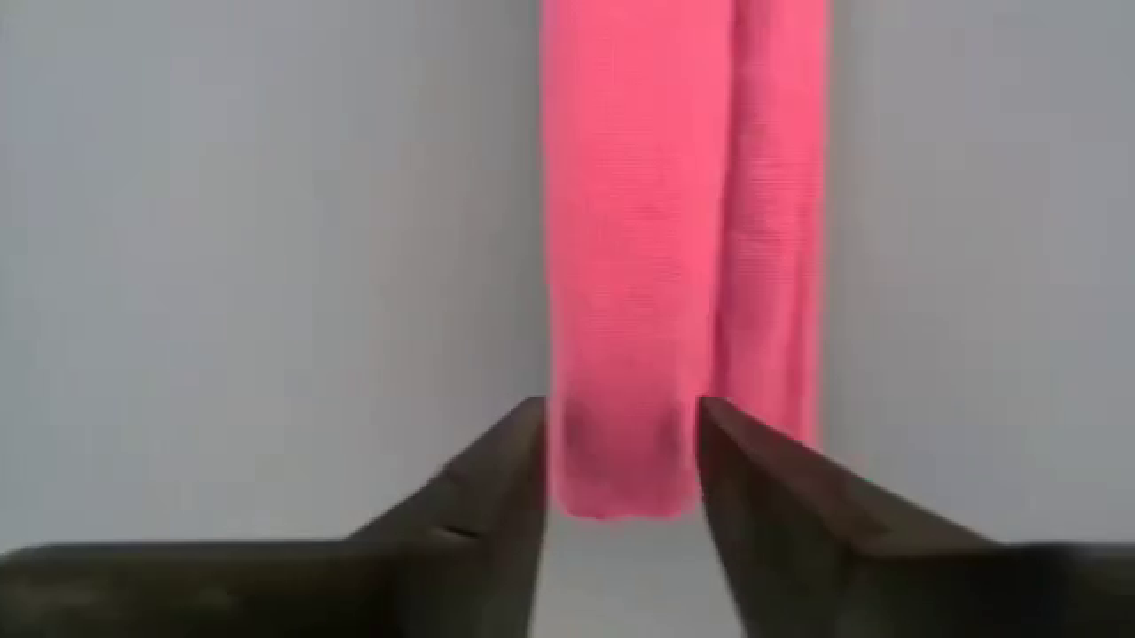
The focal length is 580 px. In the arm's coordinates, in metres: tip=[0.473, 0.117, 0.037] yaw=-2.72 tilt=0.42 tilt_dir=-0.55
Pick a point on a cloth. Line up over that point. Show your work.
Cloth: pixel (683, 78)
Where the gripper would land: (629, 415)
Error right in the picture: about 0.010 m
Error up in the picture: about 0.066 m
Picture right, in the arm's axes = (cos(yaw), sin(yaw)) = (cos(-2.72), sin(-2.72)) = (-0.912, -0.409)
Picture up, in the arm's axes = (-sin(yaw), cos(yaw)) = (0.409, -0.912)
Move = error right * picture right + error up * picture up = 0.010 * (-0.912, -0.409) + 0.066 * (0.409, -0.912) = (0.018, -0.064) m
New position = tip + move = (0.473, 0.117) + (0.018, -0.064) = (0.491, 0.053) m
Distance to move = sqrt(0.018^2 + (-0.064)^2) = 0.066 m
Lined up to begin with (within 0.02 m)? 0.066 >= 0.02, so no
